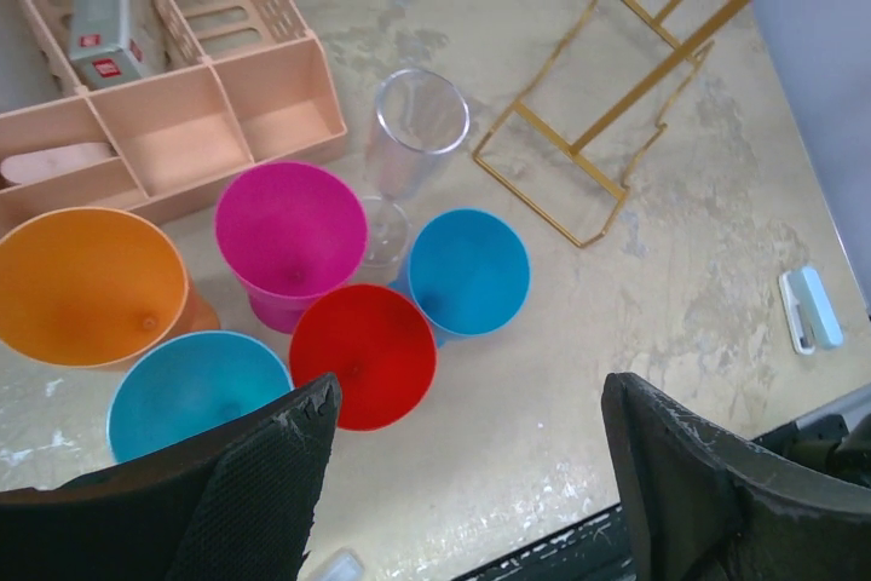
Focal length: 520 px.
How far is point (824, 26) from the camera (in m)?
0.736
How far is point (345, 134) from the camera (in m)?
0.452
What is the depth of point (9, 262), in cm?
25.1
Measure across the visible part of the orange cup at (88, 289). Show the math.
True size ≈ 8.6 cm
Edge pixels: (54, 212), (124, 369)
Apparent size = √((124 − 54)² + (369 − 212)²) = 172 px
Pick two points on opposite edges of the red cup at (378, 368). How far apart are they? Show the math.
True size ≈ 8.3 cm
Edge pixels: (311, 306), (417, 404)
Apparent size = √((417 − 311)² + (404 − 306)²) = 144 px
